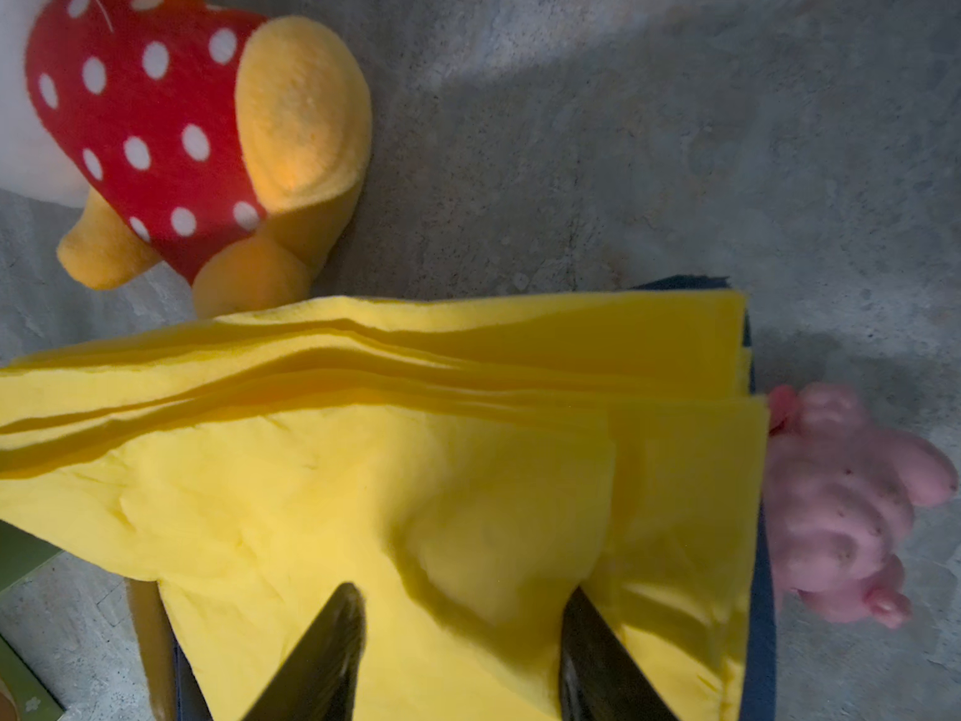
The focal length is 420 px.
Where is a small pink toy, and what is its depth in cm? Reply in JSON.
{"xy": [849, 473], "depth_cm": 11.5}
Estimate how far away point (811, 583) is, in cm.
11.8
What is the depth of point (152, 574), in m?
0.157
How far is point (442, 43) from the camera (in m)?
0.148
